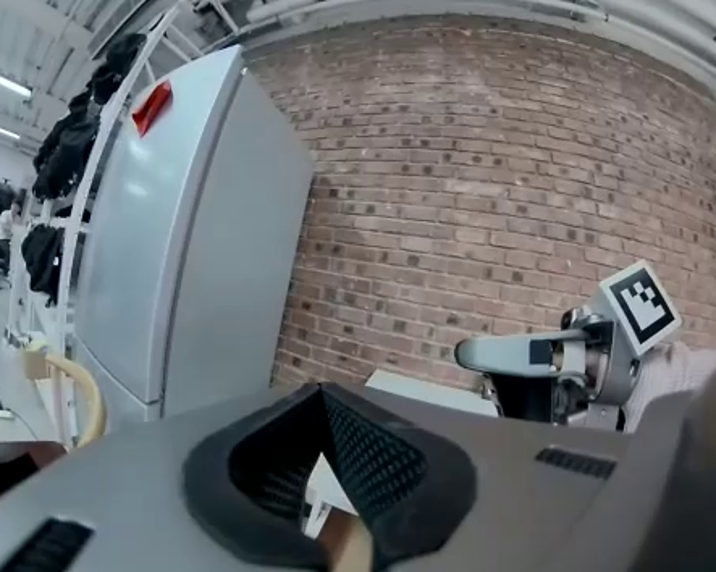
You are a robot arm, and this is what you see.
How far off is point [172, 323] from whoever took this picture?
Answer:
The camera is 0.423 metres from point [172, 323].
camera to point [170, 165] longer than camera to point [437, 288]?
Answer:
No
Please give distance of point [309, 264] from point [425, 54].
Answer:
About 1.159 metres, straight-line.
